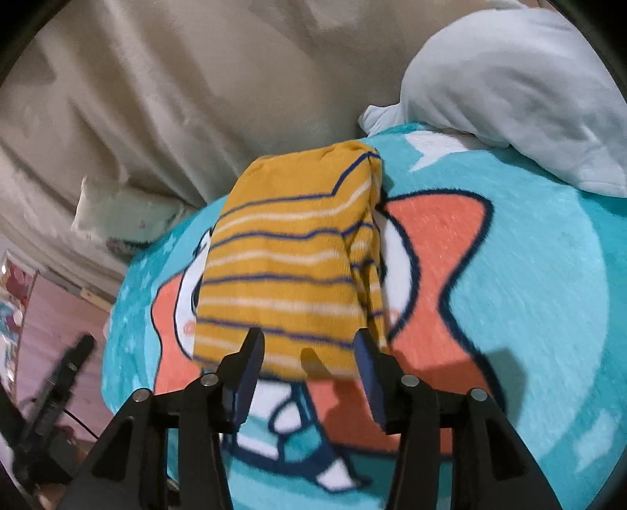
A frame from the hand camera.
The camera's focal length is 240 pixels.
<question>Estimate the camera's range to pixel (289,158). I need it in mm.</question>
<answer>293 mm</answer>
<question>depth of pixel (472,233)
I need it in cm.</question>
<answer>17.4 cm</answer>
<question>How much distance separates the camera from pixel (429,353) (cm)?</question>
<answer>15.6 cm</answer>
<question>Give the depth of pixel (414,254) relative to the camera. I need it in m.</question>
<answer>0.198 m</answer>
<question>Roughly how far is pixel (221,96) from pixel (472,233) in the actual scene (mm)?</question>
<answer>376 mm</answer>
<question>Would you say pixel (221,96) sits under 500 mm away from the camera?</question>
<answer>yes</answer>
